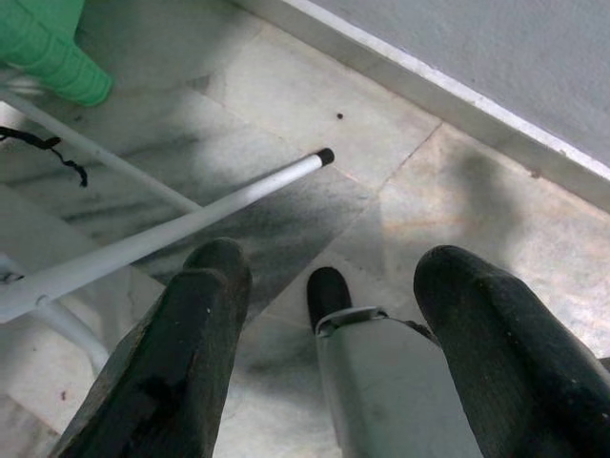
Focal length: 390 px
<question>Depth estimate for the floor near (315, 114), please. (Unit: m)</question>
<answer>0.666 meters</answer>
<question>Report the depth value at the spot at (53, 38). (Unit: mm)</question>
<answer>606 millimeters</answer>
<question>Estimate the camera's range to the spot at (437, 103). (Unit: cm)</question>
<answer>64.3 centimeters</answer>
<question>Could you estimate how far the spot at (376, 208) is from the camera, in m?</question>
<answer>0.653 meters</answer>
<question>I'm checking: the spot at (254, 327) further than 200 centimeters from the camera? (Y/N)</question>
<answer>N</answer>
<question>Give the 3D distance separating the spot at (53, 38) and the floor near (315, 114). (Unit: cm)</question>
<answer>42.7 centimeters</answer>
